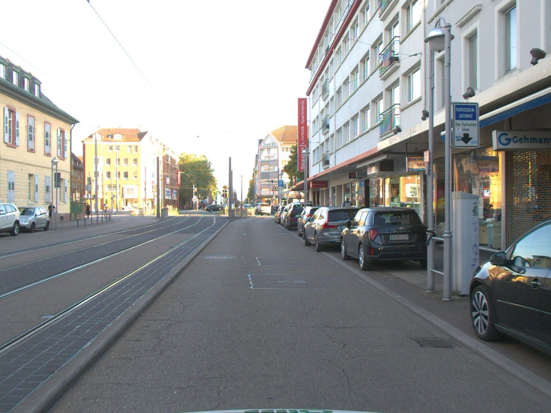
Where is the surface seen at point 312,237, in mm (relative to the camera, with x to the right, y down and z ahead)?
(1341, 1105, 20413)

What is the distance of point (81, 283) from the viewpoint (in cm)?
1021

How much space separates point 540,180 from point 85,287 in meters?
10.2

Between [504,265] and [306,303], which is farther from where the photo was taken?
[306,303]

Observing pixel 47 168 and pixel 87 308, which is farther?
pixel 47 168

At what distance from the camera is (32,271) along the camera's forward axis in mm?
12120

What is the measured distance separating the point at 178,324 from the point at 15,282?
15.7 ft

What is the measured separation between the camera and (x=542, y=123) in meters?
11.6

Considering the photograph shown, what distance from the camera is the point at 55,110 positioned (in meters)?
45.0

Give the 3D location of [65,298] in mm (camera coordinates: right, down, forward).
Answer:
(-3268, 1363, 8564)

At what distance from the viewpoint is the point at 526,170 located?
13.5 meters

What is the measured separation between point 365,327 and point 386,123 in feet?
69.8

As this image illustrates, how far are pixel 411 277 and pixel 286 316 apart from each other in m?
4.77

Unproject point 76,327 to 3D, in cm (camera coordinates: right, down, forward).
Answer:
(-237, 137, 655)

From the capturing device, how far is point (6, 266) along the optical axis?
1317cm

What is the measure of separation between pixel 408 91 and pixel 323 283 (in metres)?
15.3

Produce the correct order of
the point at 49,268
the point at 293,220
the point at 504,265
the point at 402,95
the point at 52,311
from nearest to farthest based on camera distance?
the point at 504,265, the point at 52,311, the point at 49,268, the point at 402,95, the point at 293,220

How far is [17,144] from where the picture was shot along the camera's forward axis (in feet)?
127

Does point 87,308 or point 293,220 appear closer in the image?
point 87,308

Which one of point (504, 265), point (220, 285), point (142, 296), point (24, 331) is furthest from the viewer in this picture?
point (220, 285)

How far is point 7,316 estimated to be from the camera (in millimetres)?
7235

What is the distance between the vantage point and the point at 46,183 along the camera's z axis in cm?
4456

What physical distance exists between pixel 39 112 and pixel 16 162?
6116 millimetres
